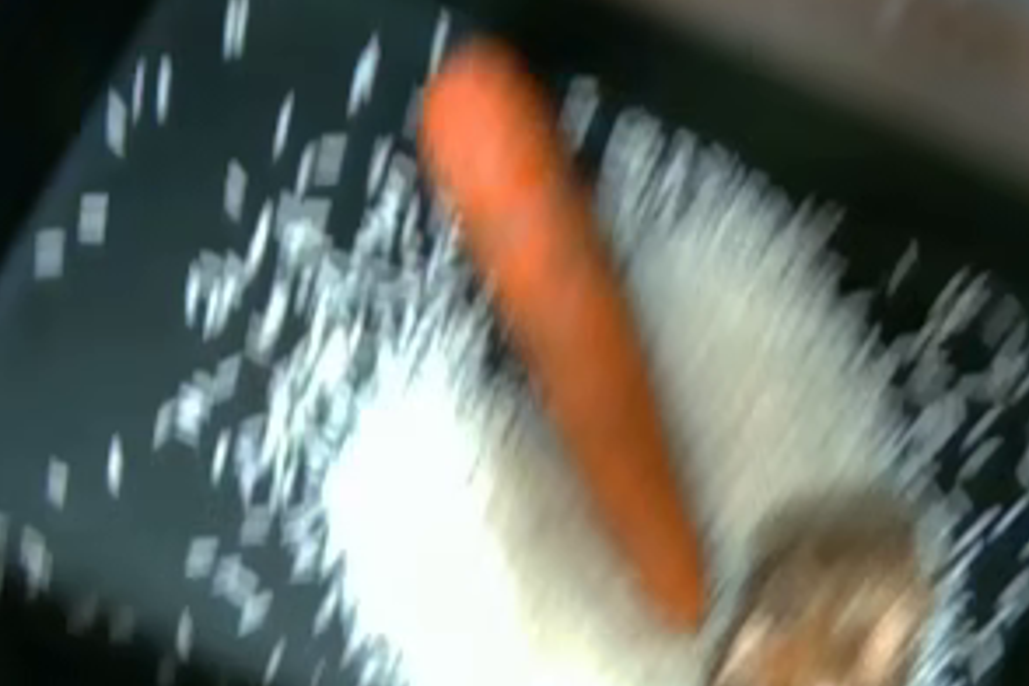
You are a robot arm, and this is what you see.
will need to grip the orange carrot seen at <495, 166>, how wide is it

Maybe 25 mm.

Distance of the orange carrot seen at <495, 166> from the lens?

The orange carrot seen at <495, 166> sits about 243 mm away.

What is the length of the orange carrot seen at <495, 166> at its widest or tallest, whichever is longer?

Maybe 128 mm.

